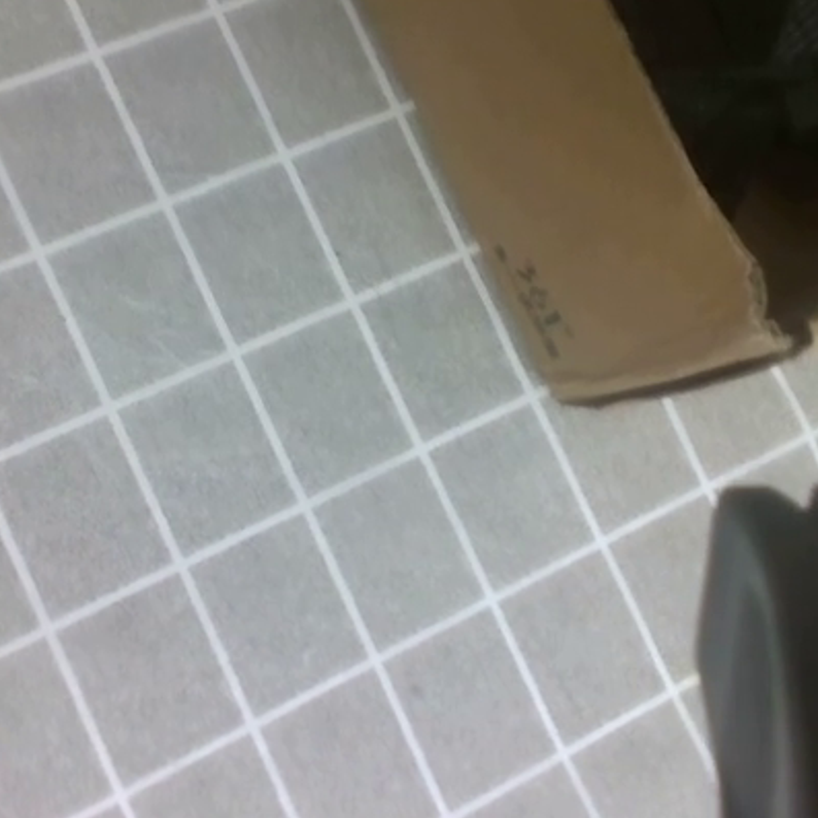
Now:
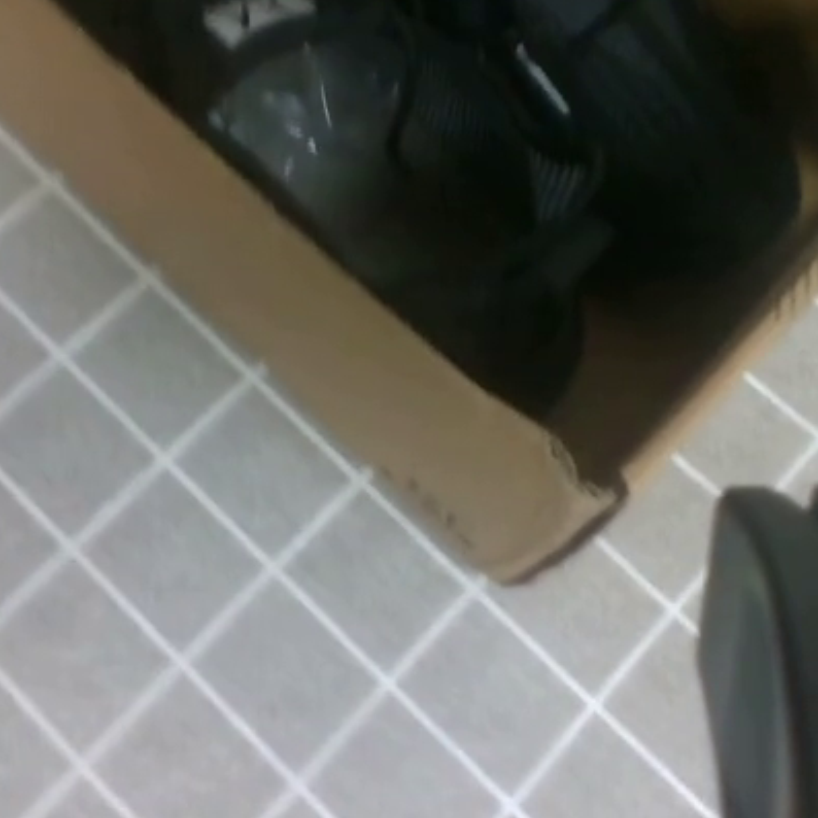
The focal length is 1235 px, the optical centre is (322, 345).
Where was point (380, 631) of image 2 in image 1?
[431, 400]
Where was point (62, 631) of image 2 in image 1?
[132, 279]
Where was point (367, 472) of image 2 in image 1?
[473, 248]
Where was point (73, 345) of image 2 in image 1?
[232, 6]
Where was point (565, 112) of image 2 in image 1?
out of view
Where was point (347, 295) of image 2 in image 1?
[603, 39]
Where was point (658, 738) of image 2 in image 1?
[647, 594]
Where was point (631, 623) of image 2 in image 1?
[664, 483]
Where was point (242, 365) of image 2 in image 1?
[390, 95]
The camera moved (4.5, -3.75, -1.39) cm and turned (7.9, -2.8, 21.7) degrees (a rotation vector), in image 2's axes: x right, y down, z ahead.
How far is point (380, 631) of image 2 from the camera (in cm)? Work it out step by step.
In image 1: (431, 400)
Lens distortion: small
With the camera's turn undone = (431, 400) rotated by (-7.9, 2.8, -21.7) degrees = (538, 513)
Parallax in x = 538 - 380 = 158 px
Pixels from centre = 538 - 322 = 216 px
Depth = (focal length * move right - pixels from centre * move ahead) / parallax = (1235 * 4.5 - 216 * (-1.39)) / 158 = (5557.5 - (-300.24)) / 158 = 5857.74 / 158 = 37.1 cm
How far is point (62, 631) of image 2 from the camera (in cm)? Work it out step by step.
In image 1: (132, 279)
Lens distortion: small
With the camera's turn undone = (132, 279) rotated by (-7.9, 2.8, -21.7) degrees = (212, 509)
Parallax in x = 212 - 62 = 150 px
Pixels from centre = 212 - 322 = -110 px
Depth = (focal length * move right - pixels from centre * move ahead) / parallax = (1235 * 4.5 - (-110) * (-1.39)) / 150 = (5557.5 - 152.9) / 150 = 5404.6 / 150 = 36.0 cm
